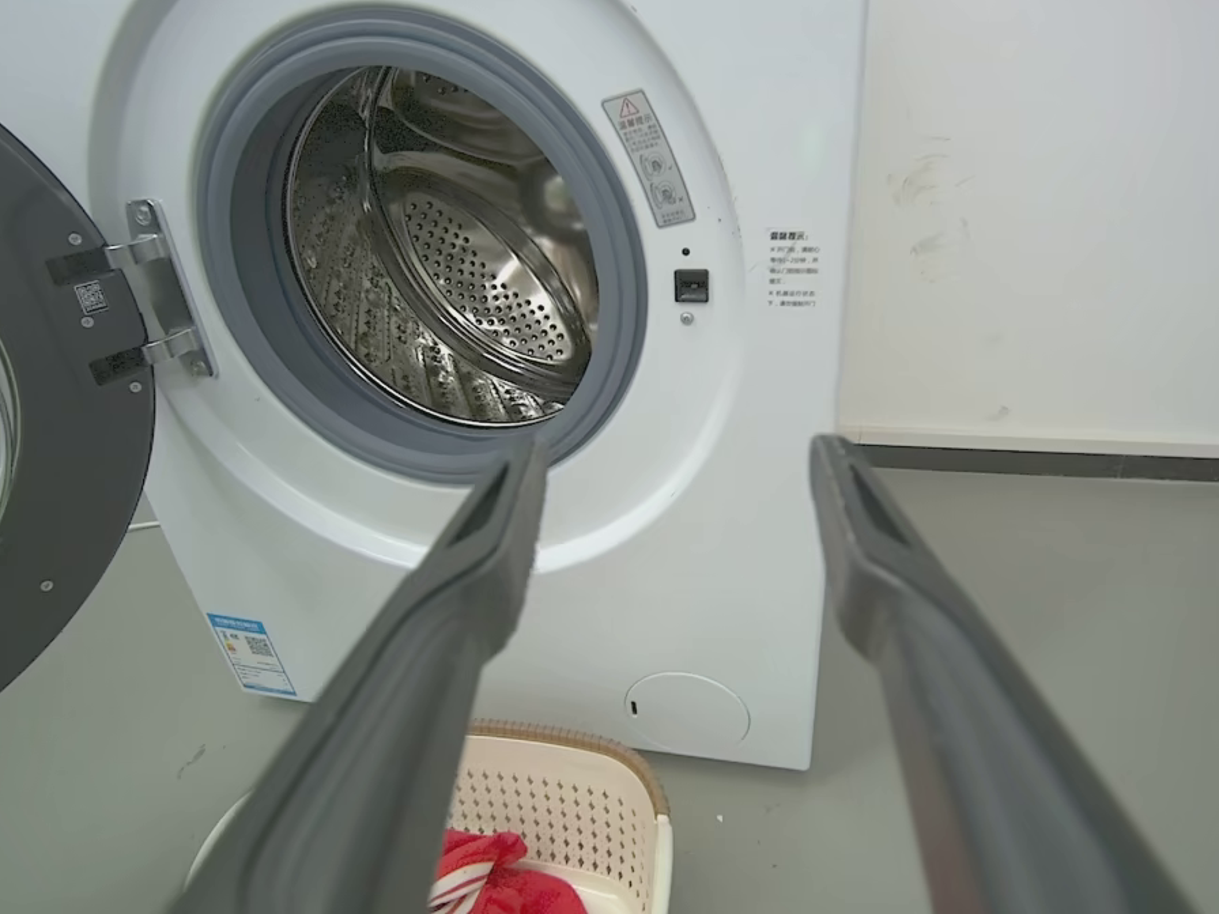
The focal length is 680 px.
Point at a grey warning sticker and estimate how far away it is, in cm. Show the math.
Location: (646, 158)
Edges: (621, 94), (680, 224)
Apparent span = sqrt((680 - 621)^2 + (224 - 94)^2) = 143 px
True span ≈ 8.3 cm
Distance from the camera = focal length * true span / apparent span = 680 * 8.3 / 143 = 39.5 cm
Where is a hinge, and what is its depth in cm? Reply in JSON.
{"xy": [158, 289], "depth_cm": 51.9}
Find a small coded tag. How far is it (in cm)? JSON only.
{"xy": [89, 297], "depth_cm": 47.3}
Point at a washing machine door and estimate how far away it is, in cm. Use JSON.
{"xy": [86, 453], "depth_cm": 48.0}
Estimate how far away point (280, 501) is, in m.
0.594
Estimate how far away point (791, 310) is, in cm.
42.3
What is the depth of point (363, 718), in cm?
7.0
